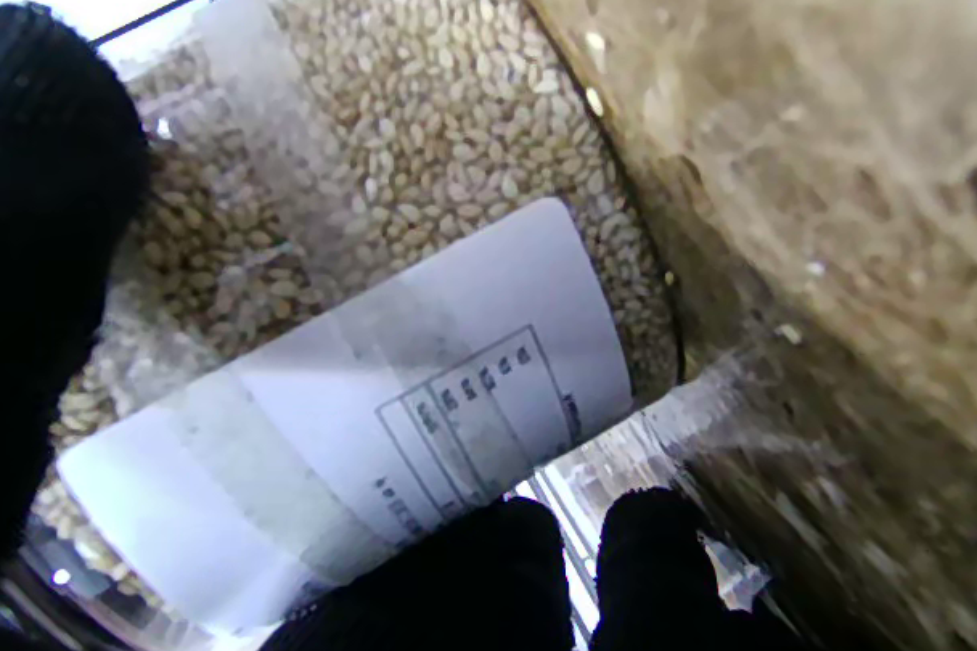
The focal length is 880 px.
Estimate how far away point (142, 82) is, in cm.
9.4
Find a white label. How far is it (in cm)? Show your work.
Position in the image: (367, 404)
Edges: (125, 557), (608, 303)
Apparent span = sqrt((608 - 125)^2 + (557 - 303)^2) = 546 px
Physical span: about 6.1 cm
Distance from the camera = focal length * physical span / apparent span = 880 * 6.1 / 546 = 9.8 cm
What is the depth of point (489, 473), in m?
0.10
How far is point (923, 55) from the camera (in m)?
0.05
